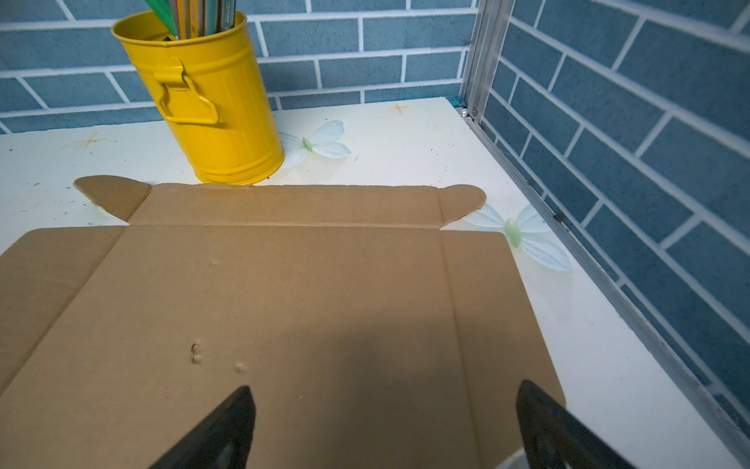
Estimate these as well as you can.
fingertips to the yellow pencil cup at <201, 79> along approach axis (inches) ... 7
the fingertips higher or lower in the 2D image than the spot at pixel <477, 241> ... lower
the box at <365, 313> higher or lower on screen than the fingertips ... higher
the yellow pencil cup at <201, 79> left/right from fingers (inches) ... left 5
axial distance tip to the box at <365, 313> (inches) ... 3
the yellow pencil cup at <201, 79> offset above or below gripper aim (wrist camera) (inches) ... up 4
